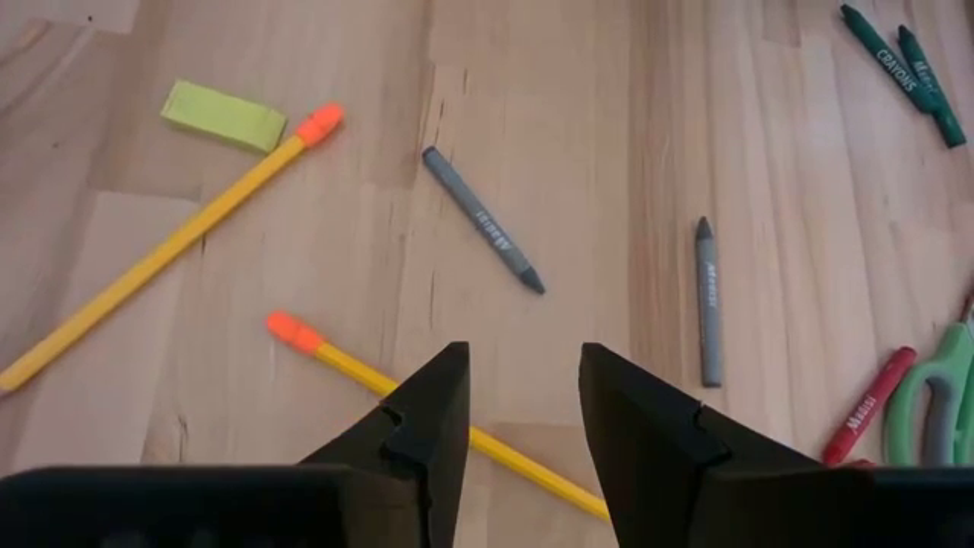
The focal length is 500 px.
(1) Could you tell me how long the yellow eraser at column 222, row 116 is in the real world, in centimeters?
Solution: 5 cm
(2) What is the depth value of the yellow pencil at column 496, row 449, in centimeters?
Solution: 21 cm
